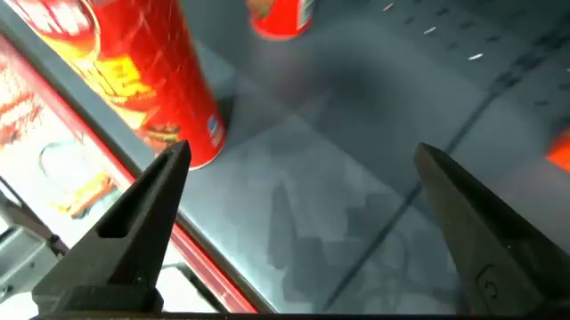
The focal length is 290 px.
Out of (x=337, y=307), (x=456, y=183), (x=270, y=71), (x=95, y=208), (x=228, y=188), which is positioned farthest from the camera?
(x=95, y=208)

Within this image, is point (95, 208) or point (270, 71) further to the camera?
point (95, 208)

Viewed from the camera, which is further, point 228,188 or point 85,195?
point 85,195

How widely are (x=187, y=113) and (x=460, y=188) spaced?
16.6cm

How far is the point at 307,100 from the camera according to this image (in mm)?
302

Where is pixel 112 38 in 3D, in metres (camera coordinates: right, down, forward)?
(-0.075, -0.053, 0.126)

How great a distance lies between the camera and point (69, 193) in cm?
119.6

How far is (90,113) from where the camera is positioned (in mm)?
286

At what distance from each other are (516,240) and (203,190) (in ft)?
0.74

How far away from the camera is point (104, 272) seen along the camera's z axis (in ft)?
0.21

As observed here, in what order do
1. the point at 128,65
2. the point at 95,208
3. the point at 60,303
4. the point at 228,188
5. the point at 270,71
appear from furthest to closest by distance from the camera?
the point at 95,208 > the point at 270,71 > the point at 228,188 > the point at 128,65 > the point at 60,303

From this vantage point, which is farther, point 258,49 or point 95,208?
point 95,208

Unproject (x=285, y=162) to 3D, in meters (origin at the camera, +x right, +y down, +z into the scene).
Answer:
(0.002, 0.003, 0.271)

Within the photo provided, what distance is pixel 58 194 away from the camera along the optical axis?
119.2 centimetres

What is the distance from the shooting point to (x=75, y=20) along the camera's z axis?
114 mm

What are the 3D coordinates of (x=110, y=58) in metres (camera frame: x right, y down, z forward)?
(-0.080, -0.047, 0.135)

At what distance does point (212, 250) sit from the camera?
23.7cm

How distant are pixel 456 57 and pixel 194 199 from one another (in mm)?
313

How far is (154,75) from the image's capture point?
0.15 meters

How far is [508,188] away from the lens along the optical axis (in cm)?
26.8

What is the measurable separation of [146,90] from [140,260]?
0.11 metres

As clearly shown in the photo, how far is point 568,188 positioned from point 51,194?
60.45 inches

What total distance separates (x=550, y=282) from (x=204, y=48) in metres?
0.33
